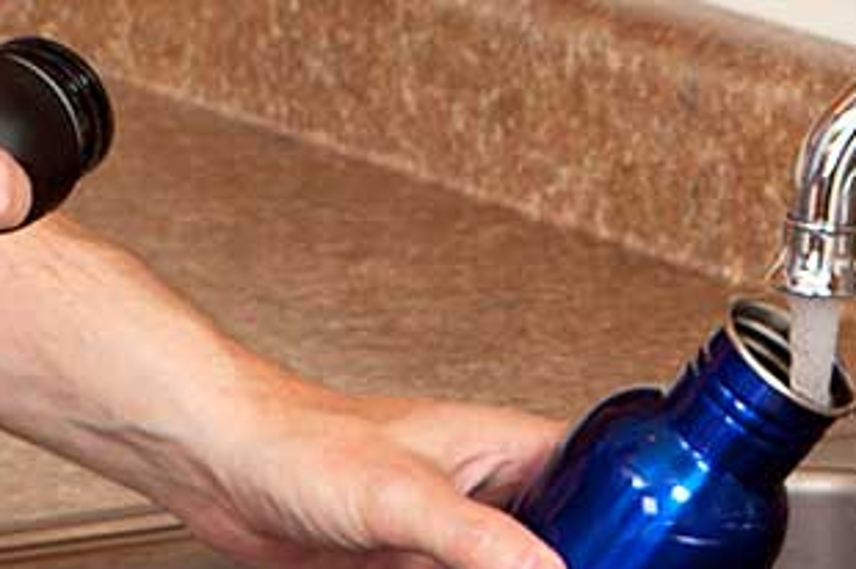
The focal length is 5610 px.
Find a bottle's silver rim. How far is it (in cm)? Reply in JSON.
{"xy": [774, 354], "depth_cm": 176.5}
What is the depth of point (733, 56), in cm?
239.5
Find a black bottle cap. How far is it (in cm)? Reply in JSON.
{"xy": [31, 111], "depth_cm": 173.2}
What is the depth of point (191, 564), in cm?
206.9
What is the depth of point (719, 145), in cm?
239.7
